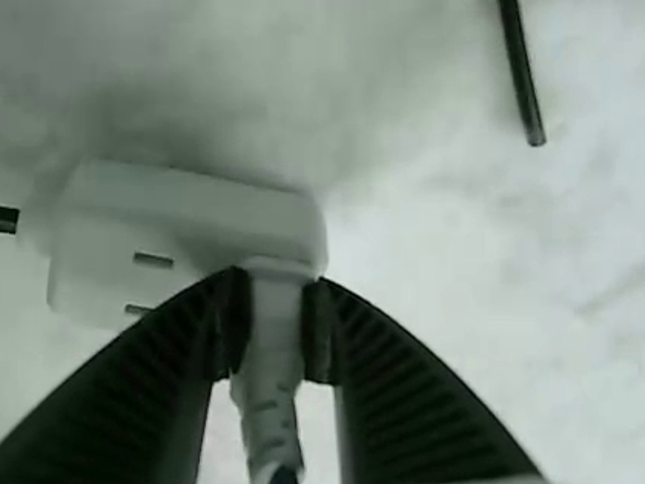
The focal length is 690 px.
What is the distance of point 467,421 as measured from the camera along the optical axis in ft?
0.31

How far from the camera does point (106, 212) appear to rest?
0.460 ft

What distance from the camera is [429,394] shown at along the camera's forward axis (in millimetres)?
100

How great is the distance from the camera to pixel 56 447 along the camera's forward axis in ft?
0.28

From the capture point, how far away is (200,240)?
0.14 meters

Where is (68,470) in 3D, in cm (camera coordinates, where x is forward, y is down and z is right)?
(8.4, 2.7, -3.0)

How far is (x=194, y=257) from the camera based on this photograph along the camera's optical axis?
144mm

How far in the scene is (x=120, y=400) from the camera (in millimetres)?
96

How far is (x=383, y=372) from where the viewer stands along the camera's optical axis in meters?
0.11

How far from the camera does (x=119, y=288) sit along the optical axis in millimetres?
146
